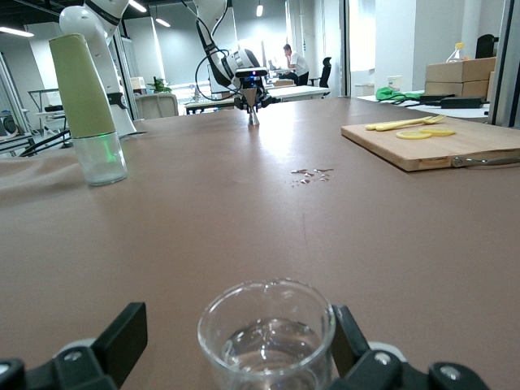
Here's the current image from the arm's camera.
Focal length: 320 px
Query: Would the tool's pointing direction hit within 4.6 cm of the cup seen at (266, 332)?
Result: yes
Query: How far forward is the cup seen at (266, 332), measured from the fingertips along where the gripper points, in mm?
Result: 11 mm
